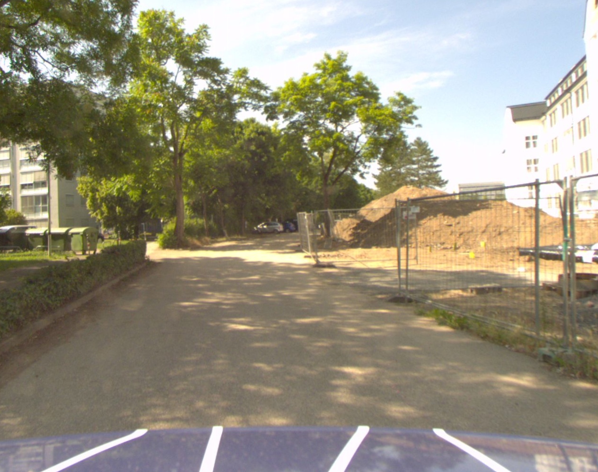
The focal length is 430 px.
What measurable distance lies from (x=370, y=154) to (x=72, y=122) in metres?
17.8

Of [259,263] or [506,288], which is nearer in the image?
[506,288]

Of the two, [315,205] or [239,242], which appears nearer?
[239,242]

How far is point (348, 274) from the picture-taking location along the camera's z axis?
14652 millimetres

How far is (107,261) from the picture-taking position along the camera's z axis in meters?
10.9

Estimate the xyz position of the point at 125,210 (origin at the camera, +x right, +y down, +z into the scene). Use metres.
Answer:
(-16.10, -2.31, 37.31)

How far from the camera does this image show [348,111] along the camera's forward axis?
24.4 meters

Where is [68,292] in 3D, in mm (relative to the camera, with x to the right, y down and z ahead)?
(-4301, 1064, 7406)

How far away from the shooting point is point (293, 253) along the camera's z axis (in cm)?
2230

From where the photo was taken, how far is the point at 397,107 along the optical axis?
25774mm

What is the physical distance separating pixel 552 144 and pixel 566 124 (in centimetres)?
858

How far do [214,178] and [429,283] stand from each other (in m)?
15.7

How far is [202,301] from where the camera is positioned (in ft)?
30.7

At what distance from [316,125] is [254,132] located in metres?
12.2

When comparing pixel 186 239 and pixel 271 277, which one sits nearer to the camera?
pixel 271 277

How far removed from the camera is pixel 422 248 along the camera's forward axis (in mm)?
22257

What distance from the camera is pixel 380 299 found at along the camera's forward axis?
394 inches

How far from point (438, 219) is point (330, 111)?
8.19 metres

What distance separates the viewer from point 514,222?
2173 cm

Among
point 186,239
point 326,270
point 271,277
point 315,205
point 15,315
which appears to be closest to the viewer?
point 15,315

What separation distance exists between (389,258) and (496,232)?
19.8 ft

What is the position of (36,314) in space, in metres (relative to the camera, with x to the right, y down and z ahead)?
(-3.98, 1.20, 5.94)

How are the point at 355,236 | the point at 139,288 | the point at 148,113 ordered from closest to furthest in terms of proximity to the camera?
the point at 139,288 → the point at 148,113 → the point at 355,236
